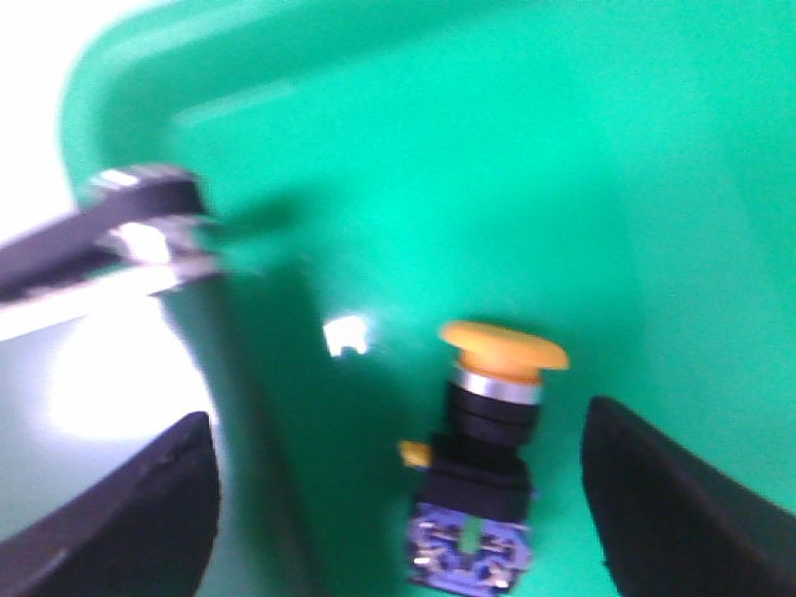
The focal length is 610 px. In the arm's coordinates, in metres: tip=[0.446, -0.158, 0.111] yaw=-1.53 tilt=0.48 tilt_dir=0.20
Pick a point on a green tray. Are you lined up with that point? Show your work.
Green tray: at (567, 173)
Where the gripper would land: (425, 408)
Gap right in the image: about 0.051 m
Gap up in the image: about 0.078 m
Image right, in the arm's axes = (cos(yaw), sin(yaw)) = (cos(-1.53), sin(-1.53)) = (0.041, -0.999)
Image up, in the arm's axes = (-sin(yaw), cos(yaw)) = (0.999, 0.041)
Move = gap right * image right + gap up * image up = 0.051 * (0.041, -0.999) + 0.078 * (0.999, 0.041) = (0.080, -0.048) m
Goal = tip + move = (0.446, -0.158) + (0.080, -0.048) = (0.526, -0.206) m
Distance to move = sqrt(0.080^2 + (-0.048)^2) = 0.093 m
Lined up (within 0.02 m)? 0.093 >= 0.02, so no
